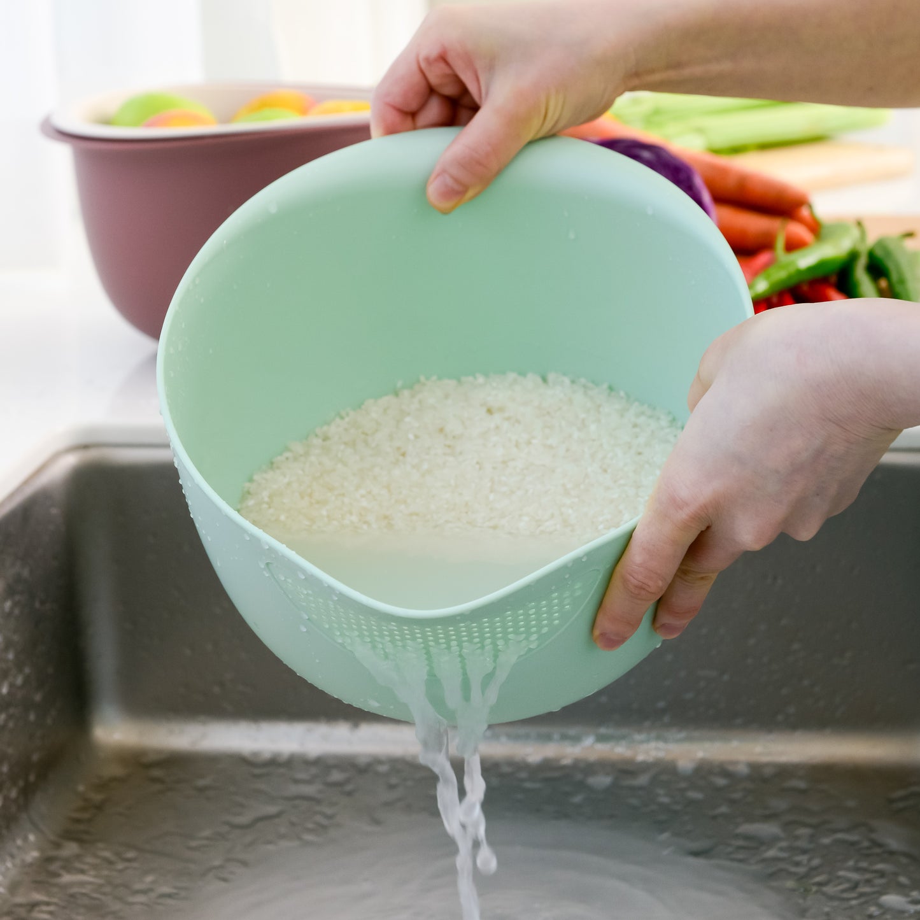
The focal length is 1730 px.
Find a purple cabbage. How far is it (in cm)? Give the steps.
Position in the image: (665, 169)
Edges: (594, 141), (715, 208)
Size in the image = √((715 - 594)² + (208 - 141)²) = 138 px
Real size ≈ 8.5 cm
Depth = focal length × real size / size in the image = 1730 × 8.5 / 138 = 106.6 cm
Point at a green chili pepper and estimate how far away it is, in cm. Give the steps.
Position in the image: (808, 260)
Edges: (750, 291), (858, 233)
Size in the image = √((858 - 750)² + (291 - 233)²) = 123 px
Real size ≈ 7.8 cm
Depth = focal length × real size / size in the image = 1730 × 7.8 / 123 = 109.7 cm
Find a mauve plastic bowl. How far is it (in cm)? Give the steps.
Position in the image: (177, 202)
Edges: (91, 248), (364, 124)
Size in the image = √((364 - 91)² + (248 - 124)²) = 300 px
Real size ≈ 17.6 cm
Depth = focal length × real size / size in the image = 1730 × 17.6 / 300 = 101.5 cm
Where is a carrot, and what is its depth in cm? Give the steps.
Position in the image: (711, 171)
Edges: (568, 129), (812, 215)
Size in the image = √((812 - 568)² + (215 - 129)²) = 259 px
Real size ≈ 17.3 cm
Depth = focal length × real size / size in the image = 1730 × 17.3 / 259 = 115.6 cm
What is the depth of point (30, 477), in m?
0.965
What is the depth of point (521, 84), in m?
0.870
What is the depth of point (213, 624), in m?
1.016
